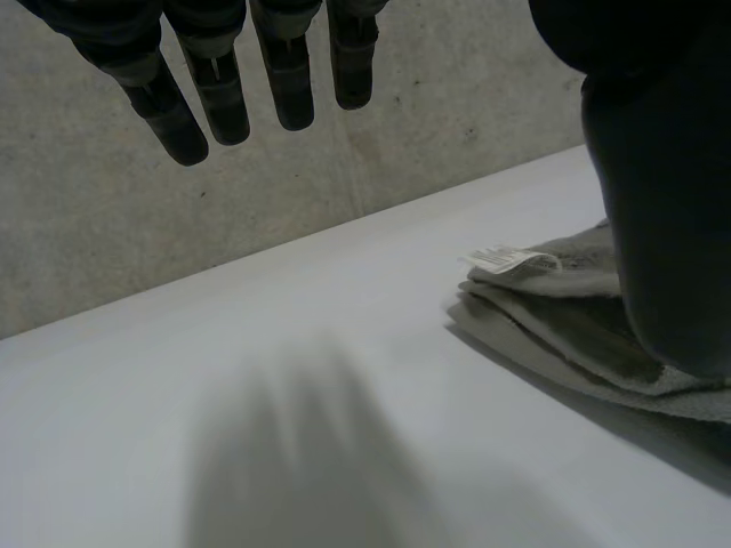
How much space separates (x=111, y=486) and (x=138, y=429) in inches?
2.04

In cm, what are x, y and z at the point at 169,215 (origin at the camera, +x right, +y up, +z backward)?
(-26.2, 8.3, -59.4)

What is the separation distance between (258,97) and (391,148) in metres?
0.20

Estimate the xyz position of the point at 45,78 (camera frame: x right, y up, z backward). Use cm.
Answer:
(-37.1, 23.1, -51.3)

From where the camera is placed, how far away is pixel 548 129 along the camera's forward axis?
2.498 feet

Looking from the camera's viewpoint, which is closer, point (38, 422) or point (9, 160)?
point (38, 422)

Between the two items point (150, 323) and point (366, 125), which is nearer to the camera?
point (150, 323)

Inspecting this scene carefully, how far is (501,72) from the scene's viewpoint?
2.321 ft

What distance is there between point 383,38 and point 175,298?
1.493ft

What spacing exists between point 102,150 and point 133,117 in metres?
0.06

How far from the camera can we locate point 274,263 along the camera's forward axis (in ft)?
1.87

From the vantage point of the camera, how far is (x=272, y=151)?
619mm

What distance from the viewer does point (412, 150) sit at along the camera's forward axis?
69.0 cm

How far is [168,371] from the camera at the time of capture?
370 mm

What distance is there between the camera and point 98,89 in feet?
1.75

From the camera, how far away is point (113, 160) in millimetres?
556

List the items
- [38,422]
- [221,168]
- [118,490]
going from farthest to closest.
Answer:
[221,168] → [38,422] → [118,490]
